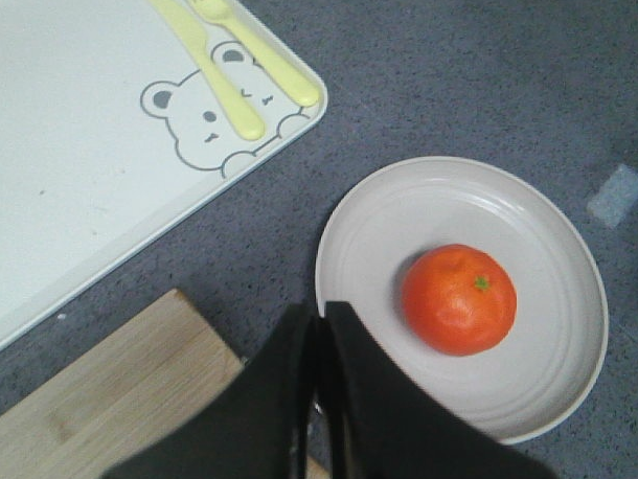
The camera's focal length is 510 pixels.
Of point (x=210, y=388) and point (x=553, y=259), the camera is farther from point (x=553, y=259).
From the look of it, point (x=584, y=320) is 36.3 cm from the camera.
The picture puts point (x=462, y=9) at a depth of 47.4 cm.
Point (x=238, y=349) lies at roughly 33.5 cm from the camera.
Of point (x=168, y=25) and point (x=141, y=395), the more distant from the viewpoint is point (x=168, y=25).
